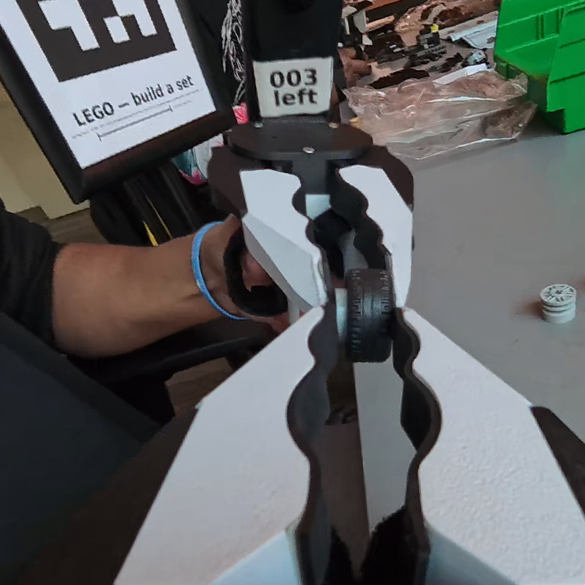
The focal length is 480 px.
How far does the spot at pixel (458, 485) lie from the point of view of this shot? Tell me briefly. It's roughly 7.1 cm from the lens.
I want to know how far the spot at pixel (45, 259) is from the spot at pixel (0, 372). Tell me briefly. About 16.9 cm apart.
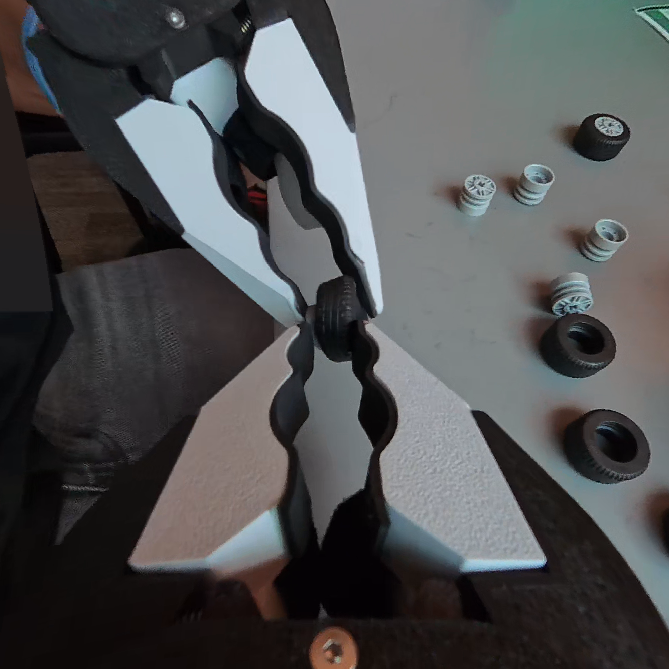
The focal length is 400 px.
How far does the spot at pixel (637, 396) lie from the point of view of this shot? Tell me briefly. It's roughly 18.5 cm from the lens.
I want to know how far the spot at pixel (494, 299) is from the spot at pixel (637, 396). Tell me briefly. About 8.0 cm apart.
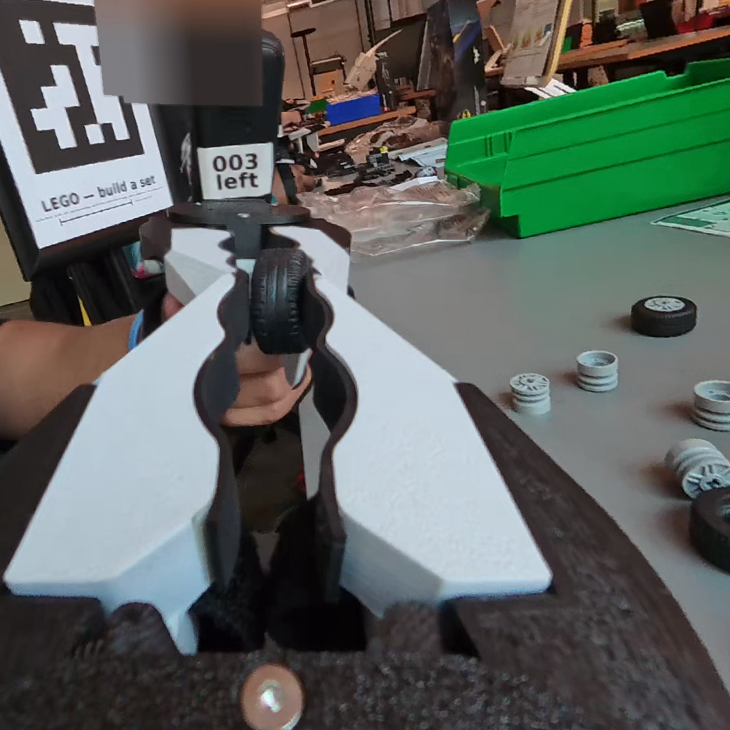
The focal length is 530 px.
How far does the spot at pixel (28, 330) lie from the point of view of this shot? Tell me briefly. It's roughly 39.2 cm from the lens.
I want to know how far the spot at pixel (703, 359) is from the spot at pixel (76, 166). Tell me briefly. About 53.2 cm apart.
